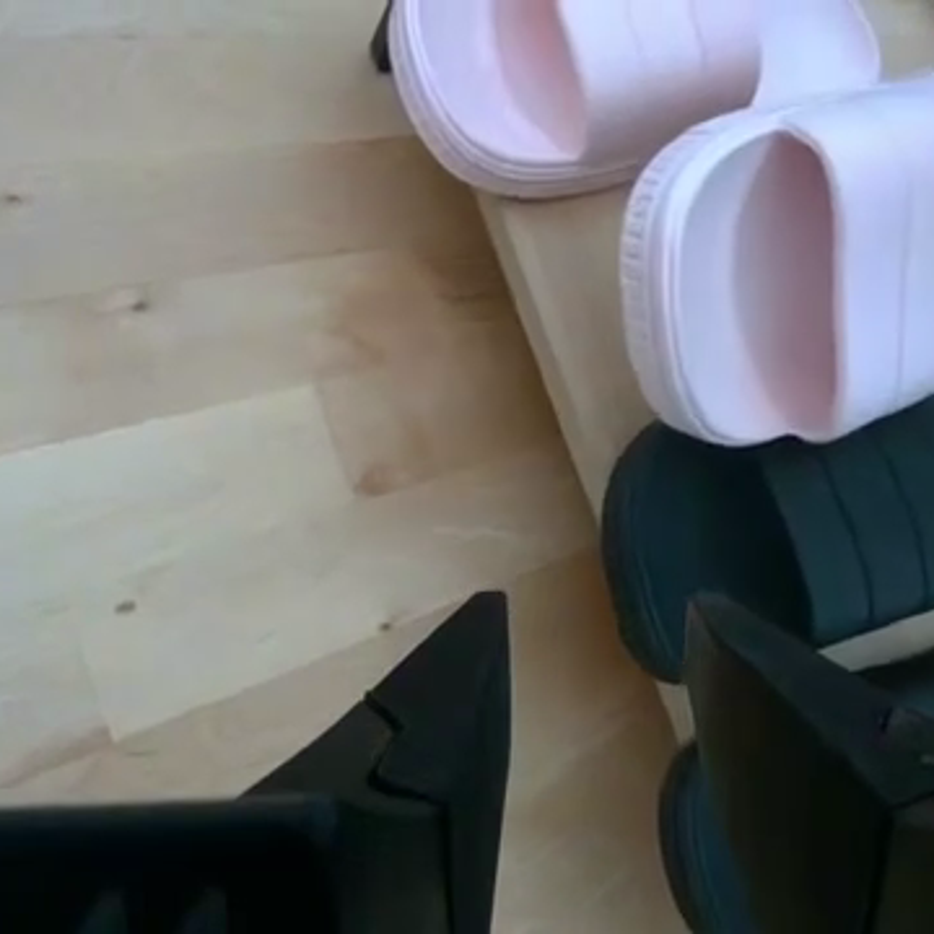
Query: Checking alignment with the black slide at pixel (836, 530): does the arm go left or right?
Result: Right for the black slide at pixel (836, 530).
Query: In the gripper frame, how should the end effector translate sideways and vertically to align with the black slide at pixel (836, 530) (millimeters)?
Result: It's 92mm right and 55mm down in the gripper's frame.
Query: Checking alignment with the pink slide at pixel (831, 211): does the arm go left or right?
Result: Right for the pink slide at pixel (831, 211).
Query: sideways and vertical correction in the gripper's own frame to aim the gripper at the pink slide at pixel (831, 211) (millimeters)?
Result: To center the pink slide at pixel (831, 211) on the tool axis, the gripper moves 76mm right and 45mm up.
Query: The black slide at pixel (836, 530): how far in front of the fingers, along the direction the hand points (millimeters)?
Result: Around 156mm to go.
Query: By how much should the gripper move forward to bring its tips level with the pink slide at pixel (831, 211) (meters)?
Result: The pink slide at pixel (831, 211): 0.150m.
